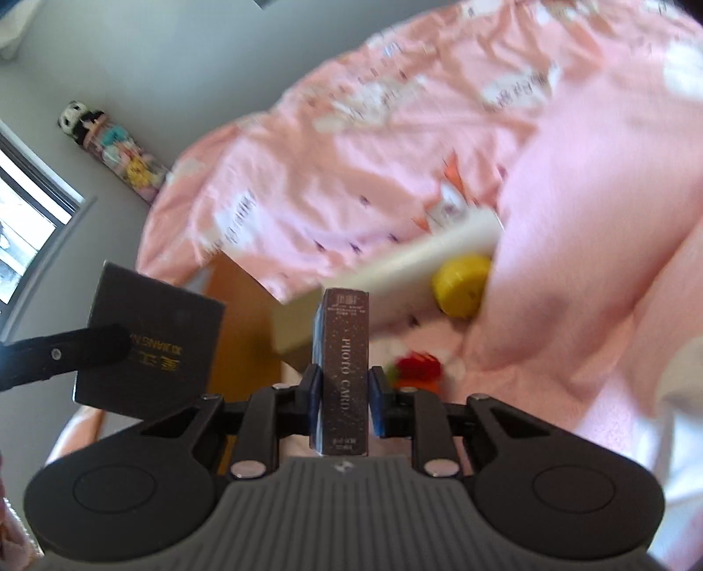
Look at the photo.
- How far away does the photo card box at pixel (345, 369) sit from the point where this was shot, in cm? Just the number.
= 14.1
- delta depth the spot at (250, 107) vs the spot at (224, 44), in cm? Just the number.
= 32.2
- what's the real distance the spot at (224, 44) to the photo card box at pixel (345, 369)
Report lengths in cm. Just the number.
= 209.2
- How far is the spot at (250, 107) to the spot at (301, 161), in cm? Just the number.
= 163.0
